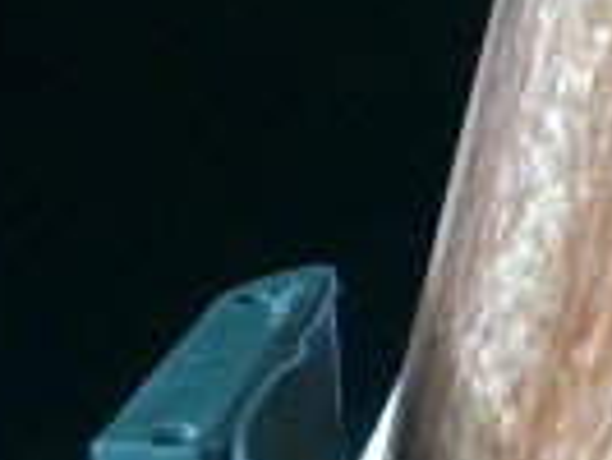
Query: How far off is the surface at 62,144 from whoever took this picture, in cm?
Result: 116.8cm.
Query: Estimate the real-world distance between the surface at 80,158 and the surface at 605,287. Answer in cm.
Result: 115.2cm.
Query: what is distance of the surface at 264,2 to the camera
Answer in cm.
Result: 127.6cm.
